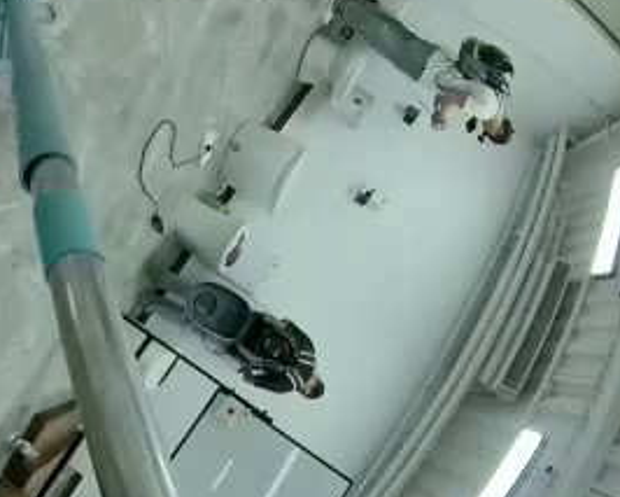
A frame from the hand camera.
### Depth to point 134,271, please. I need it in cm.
Around 202.2 cm.

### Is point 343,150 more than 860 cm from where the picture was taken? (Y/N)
N.

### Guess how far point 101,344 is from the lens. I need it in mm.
Around 98 mm.

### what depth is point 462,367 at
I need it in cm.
Around 305.5 cm.

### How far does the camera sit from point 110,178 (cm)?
Around 122.3 cm.

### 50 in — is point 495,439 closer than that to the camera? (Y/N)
N.

